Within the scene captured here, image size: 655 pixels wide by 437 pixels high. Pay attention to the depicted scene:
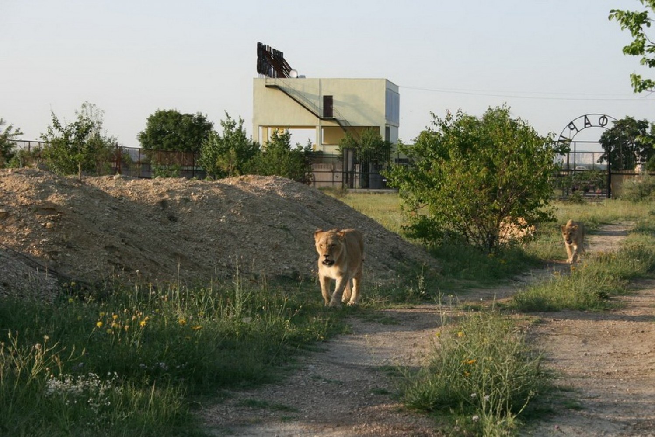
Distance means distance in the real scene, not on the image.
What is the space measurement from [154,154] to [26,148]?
11.0 m

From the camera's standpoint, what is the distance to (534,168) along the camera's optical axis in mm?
17109

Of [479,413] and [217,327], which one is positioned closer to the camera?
[479,413]

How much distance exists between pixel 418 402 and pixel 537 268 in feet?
37.9

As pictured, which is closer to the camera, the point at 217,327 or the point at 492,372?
the point at 492,372

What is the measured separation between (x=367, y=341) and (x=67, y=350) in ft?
11.2

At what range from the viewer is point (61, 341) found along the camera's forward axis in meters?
7.09

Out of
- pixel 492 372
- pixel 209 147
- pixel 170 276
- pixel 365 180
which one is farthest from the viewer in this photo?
pixel 365 180

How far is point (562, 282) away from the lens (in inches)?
496

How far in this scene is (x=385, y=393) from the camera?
6.84m

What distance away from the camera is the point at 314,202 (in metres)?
18.1

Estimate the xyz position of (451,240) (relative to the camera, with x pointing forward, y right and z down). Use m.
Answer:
(18.22, 2.59, 0.46)

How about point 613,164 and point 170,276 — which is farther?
point 613,164

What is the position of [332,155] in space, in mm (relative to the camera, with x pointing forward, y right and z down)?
(53625, 336, -3862)

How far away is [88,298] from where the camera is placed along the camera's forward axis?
365 inches

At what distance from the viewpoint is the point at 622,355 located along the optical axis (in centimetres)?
869

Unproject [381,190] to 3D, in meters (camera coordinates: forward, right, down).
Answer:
(50.78, 3.15, -1.62)

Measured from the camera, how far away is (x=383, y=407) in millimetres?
6410

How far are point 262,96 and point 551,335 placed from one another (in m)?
58.1

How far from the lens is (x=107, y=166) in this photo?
3562 centimetres

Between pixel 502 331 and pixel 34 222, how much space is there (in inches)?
258

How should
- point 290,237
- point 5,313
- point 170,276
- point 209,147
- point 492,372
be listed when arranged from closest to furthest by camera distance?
point 492,372 < point 5,313 < point 170,276 < point 290,237 < point 209,147

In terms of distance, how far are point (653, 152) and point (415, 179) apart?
49665 mm
